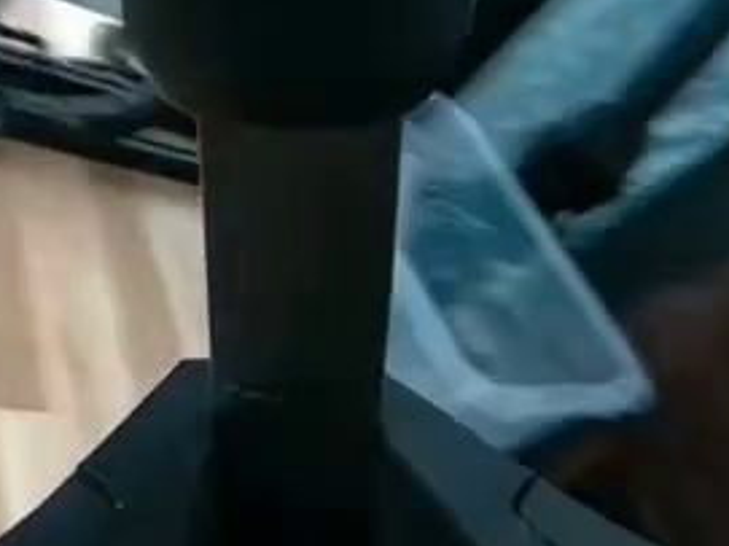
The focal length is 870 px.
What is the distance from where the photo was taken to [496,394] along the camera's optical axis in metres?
0.455

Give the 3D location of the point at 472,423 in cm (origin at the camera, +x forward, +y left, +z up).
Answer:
(46.2, -5.3, -7.7)

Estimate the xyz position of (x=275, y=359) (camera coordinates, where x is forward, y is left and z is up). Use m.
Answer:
(0.080, 0.008, -0.008)

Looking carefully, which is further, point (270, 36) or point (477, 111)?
point (477, 111)

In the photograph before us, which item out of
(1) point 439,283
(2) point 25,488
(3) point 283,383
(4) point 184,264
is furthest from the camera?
(1) point 439,283

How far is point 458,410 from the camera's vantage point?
18.01 inches

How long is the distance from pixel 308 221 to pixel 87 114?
529 millimetres

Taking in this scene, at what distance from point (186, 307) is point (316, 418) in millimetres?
484

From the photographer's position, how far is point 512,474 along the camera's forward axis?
79 millimetres

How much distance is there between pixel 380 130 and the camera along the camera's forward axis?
0.070m

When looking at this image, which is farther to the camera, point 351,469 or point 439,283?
point 439,283

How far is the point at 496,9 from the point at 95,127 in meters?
0.287

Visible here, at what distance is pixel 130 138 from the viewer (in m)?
0.592

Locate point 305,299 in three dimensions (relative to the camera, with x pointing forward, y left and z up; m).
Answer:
(0.077, 0.005, -0.002)

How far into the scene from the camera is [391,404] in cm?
9.5

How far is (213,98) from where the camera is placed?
6.3 cm

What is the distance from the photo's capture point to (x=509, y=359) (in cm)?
62.8

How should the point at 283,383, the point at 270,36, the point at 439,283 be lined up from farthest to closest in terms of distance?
the point at 439,283 > the point at 283,383 > the point at 270,36

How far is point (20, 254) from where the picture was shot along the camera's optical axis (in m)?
0.483

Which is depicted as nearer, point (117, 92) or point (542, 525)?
point (542, 525)

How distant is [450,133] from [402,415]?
586 millimetres

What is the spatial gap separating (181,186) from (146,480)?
0.580 m

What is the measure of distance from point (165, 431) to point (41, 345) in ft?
1.326
